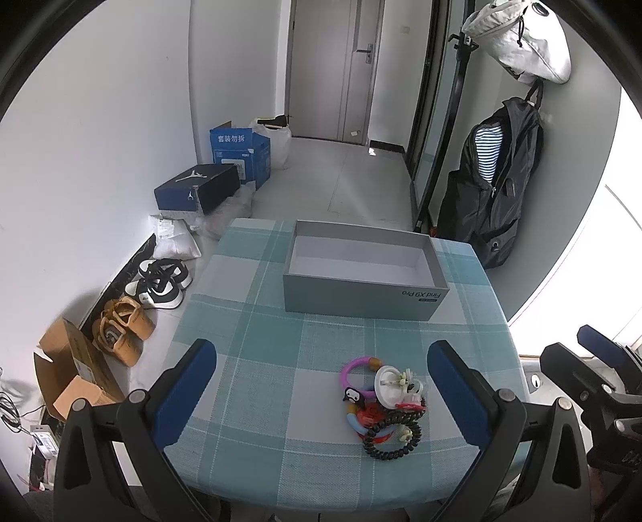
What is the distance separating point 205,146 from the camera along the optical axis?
117.9 cm

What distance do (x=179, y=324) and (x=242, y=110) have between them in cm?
175.6

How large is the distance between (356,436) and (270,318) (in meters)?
0.162

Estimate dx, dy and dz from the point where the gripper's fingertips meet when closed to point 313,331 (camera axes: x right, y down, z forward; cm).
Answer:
(-0.8, 3.0, 14.4)

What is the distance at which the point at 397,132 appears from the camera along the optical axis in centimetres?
207.5

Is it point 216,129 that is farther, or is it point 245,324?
point 216,129

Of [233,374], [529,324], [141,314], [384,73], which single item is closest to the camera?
[233,374]

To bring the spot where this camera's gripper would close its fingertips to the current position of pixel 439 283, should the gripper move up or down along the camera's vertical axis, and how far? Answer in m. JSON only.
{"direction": "up", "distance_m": 0.023}

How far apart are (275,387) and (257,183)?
4.415 feet

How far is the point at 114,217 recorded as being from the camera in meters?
0.687

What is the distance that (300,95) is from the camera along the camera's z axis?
6.501 ft

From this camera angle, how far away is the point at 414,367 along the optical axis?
0.249m

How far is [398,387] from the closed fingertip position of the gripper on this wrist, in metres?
0.126

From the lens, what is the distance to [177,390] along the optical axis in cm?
6.9

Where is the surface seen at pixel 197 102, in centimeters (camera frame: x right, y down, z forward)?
(-66.1, -91.7, 96.7)

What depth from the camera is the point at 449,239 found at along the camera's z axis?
1.879 ft

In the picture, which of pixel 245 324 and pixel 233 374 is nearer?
pixel 233 374

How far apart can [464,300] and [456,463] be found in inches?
9.04

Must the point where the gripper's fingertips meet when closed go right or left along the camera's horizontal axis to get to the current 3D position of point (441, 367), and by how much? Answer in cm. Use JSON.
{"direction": "right", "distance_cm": 5.3}

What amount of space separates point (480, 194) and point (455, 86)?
60.1cm

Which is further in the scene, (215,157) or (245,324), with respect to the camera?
(215,157)

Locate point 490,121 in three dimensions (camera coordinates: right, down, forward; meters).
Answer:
(0.381, -0.341, 0.378)

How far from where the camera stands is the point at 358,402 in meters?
0.204

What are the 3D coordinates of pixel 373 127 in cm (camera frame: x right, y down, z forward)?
(52.3, -144.1, 209.4)

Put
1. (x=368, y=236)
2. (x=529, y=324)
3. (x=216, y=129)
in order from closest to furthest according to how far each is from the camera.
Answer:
(x=368, y=236) < (x=529, y=324) < (x=216, y=129)

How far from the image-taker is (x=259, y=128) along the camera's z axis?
131.9 centimetres

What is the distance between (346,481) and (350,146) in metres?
2.485
